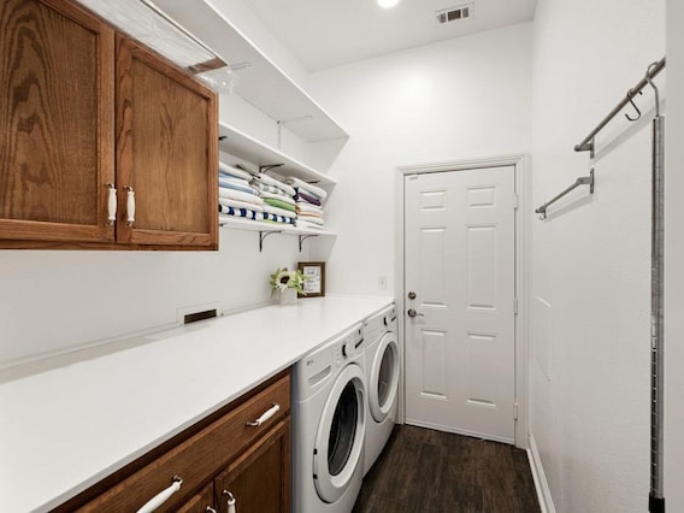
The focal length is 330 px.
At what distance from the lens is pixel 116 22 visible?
109 centimetres

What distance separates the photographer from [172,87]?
49.5 inches

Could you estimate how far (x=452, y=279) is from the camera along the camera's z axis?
2.39 meters

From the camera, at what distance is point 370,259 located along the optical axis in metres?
2.63

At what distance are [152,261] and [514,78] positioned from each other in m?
2.55

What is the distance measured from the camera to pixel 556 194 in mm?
1530

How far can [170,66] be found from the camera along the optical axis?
1.25m

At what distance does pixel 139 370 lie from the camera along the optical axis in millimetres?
1067

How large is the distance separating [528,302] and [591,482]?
133 cm

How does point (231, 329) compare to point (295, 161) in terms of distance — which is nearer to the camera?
point (231, 329)

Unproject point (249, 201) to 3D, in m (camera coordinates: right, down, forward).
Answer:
(-0.48, -0.29, 1.75)

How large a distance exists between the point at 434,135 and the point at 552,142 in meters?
0.99

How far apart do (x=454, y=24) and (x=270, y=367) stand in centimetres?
253

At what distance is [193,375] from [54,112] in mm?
815

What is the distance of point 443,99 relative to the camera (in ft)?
7.99

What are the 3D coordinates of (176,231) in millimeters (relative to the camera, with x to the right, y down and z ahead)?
(-623, -94, 1273)

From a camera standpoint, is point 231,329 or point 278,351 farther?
point 231,329

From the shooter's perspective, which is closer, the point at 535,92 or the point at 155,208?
the point at 155,208

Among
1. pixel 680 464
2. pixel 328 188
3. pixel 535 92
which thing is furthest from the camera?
pixel 328 188

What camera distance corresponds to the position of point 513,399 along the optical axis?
2.21 m

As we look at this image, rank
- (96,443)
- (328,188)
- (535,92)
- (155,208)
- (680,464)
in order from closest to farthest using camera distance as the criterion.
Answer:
(680,464) < (96,443) < (155,208) < (535,92) < (328,188)

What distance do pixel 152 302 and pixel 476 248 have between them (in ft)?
6.64

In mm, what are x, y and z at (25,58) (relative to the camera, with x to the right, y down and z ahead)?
(-791, -498, 864)
